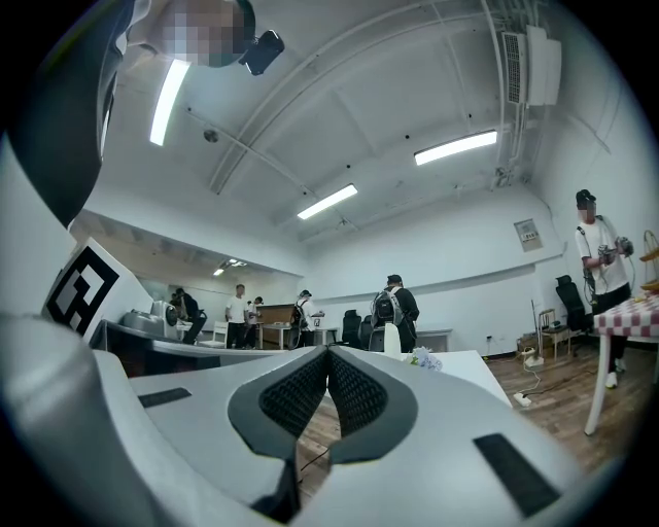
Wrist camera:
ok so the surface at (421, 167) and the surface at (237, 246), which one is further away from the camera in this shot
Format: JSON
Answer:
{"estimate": "surface at (237, 246)"}
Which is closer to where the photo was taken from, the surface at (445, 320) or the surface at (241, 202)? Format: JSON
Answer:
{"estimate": "surface at (445, 320)"}
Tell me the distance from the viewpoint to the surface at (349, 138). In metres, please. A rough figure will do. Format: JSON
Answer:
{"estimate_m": 1.9}
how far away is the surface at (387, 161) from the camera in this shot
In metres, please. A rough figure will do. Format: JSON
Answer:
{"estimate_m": 2.2}
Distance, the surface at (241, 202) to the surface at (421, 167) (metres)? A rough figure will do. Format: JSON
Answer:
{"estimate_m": 3.7}
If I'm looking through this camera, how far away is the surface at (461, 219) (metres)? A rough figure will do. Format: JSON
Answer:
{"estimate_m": 2.3}
